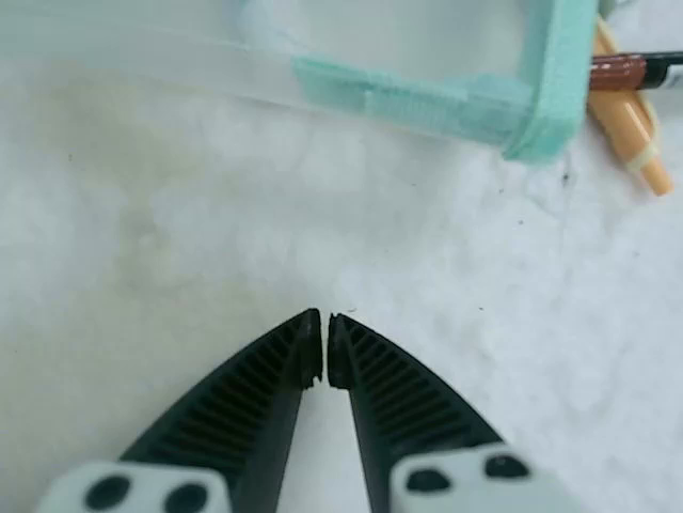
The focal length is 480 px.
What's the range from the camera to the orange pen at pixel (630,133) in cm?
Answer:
14.1 cm.
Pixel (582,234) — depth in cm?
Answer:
14.8 cm.
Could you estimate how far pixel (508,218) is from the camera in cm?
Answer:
14.8 cm.
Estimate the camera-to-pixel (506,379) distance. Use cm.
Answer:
14.4 cm.
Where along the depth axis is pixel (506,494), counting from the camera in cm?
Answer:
7.2 cm.
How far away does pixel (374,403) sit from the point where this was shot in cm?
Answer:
9.9 cm.
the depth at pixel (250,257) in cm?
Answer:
14.4 cm.
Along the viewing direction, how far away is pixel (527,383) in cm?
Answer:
14.4 cm.
